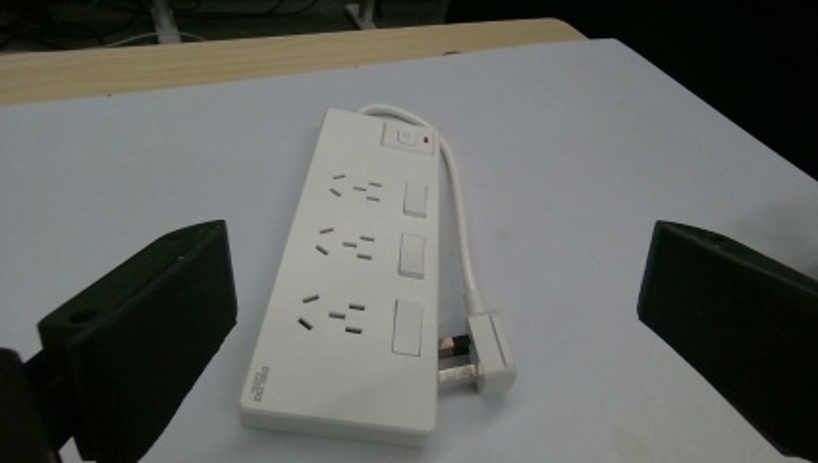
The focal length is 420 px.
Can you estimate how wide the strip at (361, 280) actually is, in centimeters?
11.5 cm
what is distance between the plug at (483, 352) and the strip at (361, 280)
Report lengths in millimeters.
71 mm
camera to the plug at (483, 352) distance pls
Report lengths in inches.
7.9 in
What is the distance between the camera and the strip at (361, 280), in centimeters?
22.0 cm
